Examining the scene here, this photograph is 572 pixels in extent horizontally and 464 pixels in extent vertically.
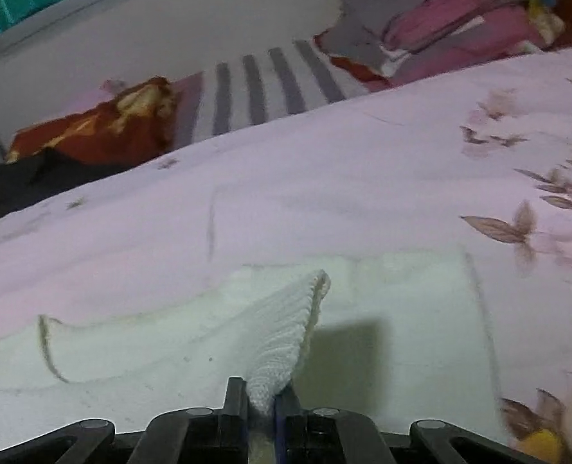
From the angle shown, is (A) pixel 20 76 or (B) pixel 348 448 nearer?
(B) pixel 348 448

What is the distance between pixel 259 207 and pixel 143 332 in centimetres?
12.5

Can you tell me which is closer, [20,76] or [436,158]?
[436,158]

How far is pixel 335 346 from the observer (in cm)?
23.0

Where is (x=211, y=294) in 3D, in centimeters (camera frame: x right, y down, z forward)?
(-4.5, 3.7, 28.3)

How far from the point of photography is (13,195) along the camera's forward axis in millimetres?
984

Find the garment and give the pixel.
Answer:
(195, 337)

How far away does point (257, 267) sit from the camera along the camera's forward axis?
292 millimetres

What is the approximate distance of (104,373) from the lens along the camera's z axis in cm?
25.4

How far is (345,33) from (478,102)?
117.4 centimetres

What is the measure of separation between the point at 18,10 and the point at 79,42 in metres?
0.317

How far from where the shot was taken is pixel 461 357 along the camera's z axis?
205 mm

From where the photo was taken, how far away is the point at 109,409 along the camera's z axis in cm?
20.9

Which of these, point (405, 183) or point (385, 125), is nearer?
point (405, 183)

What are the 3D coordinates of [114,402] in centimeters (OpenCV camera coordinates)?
(-8.4, 8.3, 21.3)

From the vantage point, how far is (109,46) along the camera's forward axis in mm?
1644

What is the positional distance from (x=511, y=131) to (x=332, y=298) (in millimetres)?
213

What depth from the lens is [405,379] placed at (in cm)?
20.4
